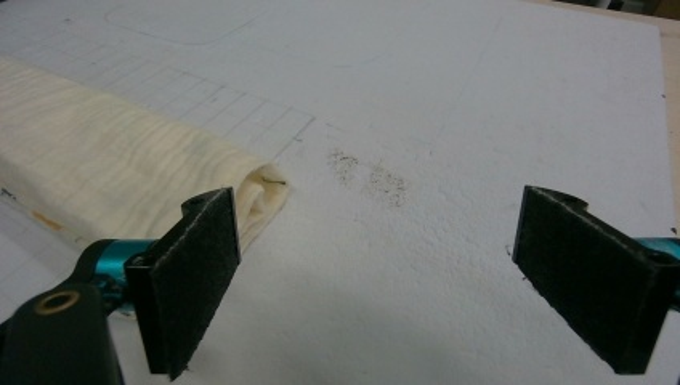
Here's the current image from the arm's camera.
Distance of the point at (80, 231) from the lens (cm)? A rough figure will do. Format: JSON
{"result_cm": 15}
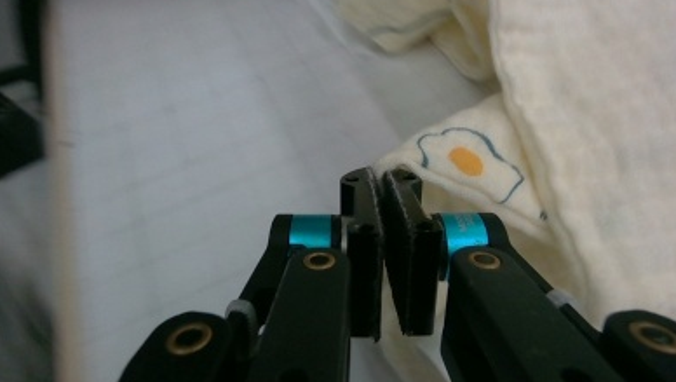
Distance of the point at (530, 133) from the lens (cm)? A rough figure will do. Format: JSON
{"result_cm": 18}
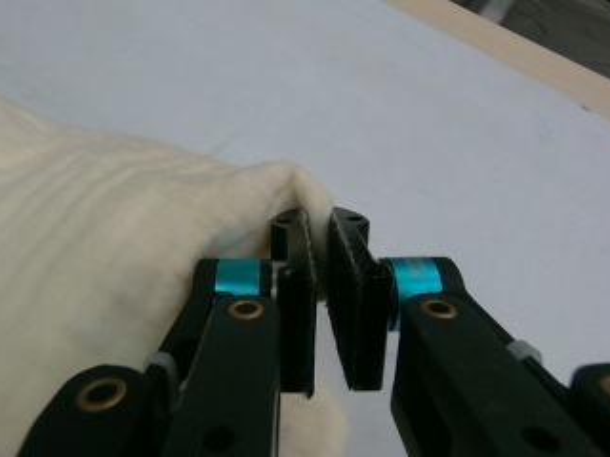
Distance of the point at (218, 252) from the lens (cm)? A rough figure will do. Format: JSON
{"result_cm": 16}
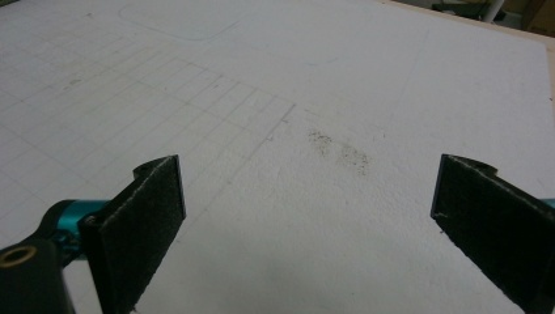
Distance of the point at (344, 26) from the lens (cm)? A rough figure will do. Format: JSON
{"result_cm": 34}
